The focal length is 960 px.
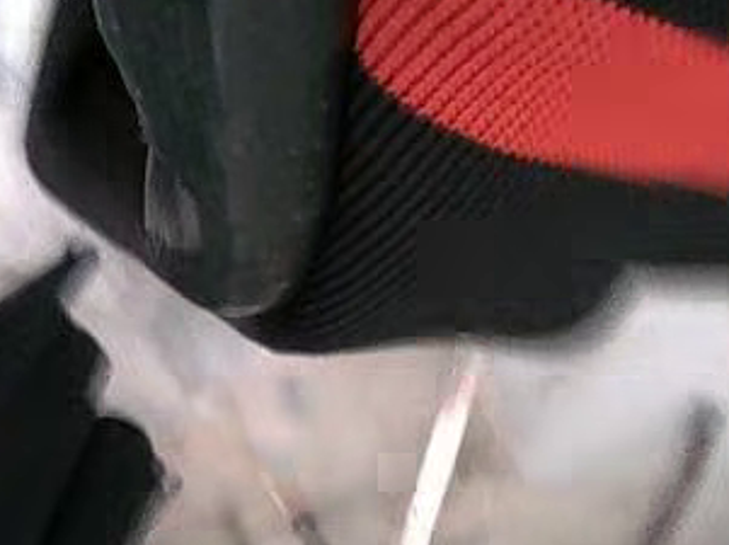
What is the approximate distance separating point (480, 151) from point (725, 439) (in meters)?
1.121

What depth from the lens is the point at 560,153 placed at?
0.076 m

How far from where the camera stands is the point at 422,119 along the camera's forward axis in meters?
0.073

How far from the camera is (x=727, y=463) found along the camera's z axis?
3.696 ft

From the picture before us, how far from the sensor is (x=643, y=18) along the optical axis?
0.073m

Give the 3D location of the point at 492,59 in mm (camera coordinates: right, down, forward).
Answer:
(9, -15, 71)

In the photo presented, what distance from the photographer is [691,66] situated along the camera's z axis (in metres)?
0.076

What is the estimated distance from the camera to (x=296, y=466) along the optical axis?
119.0 cm

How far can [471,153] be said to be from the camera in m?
0.075

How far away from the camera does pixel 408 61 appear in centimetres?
7.1

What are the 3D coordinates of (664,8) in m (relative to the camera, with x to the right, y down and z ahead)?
(0.021, -0.019, 0.074)

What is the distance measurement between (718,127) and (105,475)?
0.838 meters

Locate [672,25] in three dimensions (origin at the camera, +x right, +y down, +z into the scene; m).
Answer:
(0.022, -0.018, 0.074)

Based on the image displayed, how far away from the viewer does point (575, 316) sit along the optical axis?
0.114 metres
